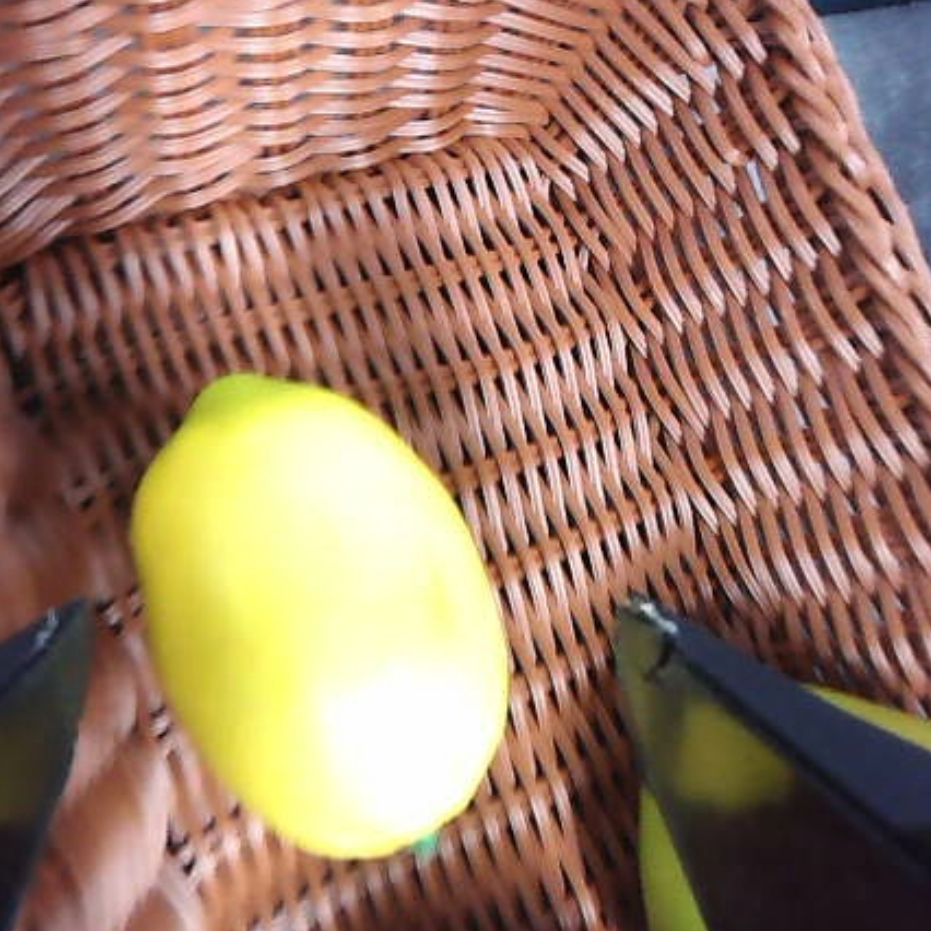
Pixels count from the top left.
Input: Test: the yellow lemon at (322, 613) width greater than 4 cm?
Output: Yes.
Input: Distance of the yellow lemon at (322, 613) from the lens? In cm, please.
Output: Maybe 14.8 cm.
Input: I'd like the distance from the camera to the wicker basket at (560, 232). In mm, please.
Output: About 234 mm.
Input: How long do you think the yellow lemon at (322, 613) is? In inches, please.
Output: Roughly 3.2 in at its longest.
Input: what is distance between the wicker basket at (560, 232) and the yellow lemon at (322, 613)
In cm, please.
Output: I get 12.5 cm.
